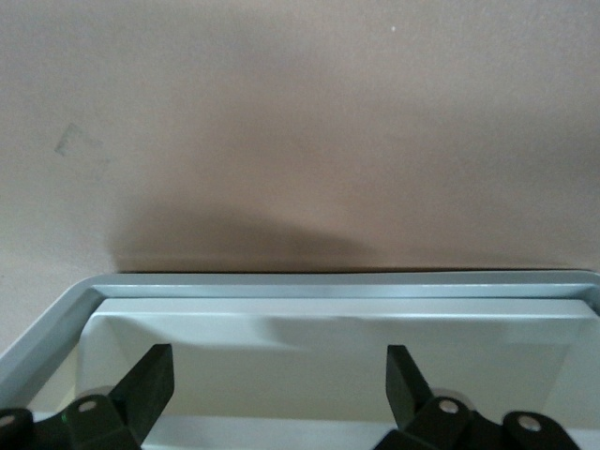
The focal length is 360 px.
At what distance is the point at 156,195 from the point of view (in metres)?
0.185

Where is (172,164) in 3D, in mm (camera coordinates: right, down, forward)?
(-63, -31, 175)

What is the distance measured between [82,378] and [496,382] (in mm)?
218

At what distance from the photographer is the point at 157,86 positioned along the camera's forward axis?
15.6 centimetres

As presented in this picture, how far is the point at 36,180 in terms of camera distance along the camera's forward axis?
0.187 m

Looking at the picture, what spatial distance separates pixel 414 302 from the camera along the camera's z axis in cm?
18.0

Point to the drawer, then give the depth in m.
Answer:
(337, 310), 0.180 m

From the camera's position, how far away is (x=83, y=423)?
96 mm

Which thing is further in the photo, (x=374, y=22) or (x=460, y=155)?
(x=460, y=155)

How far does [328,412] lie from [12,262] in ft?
0.701

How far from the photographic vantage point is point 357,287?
18.5 cm

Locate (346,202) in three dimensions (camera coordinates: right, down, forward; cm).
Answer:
(2.1, -1.3, 17.7)

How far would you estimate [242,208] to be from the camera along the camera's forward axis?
18.4 centimetres

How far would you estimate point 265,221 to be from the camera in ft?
0.614

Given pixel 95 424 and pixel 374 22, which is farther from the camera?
pixel 374 22

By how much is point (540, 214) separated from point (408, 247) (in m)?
0.063

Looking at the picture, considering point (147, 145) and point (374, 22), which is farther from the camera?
point (147, 145)

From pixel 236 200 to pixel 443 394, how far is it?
0.509 feet
